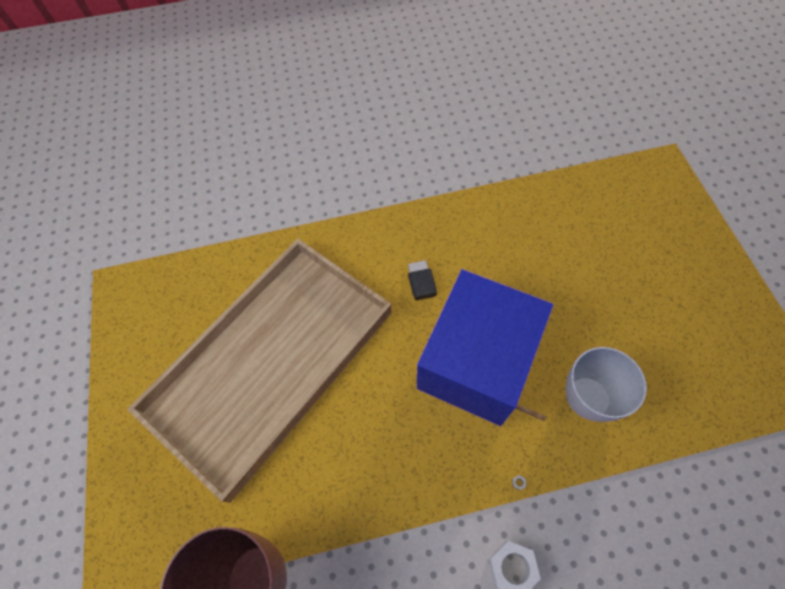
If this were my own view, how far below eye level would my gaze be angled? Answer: 64°
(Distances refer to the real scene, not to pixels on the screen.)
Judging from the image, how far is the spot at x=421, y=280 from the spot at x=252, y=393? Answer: 186 mm
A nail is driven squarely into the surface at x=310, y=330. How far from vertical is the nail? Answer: 0°
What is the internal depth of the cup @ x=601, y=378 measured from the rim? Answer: 50 mm
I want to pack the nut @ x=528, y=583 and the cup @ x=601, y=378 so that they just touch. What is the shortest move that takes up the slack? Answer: 109 mm
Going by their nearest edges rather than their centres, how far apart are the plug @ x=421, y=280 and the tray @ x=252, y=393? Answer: 25 mm
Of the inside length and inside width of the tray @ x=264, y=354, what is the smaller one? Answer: 109 mm
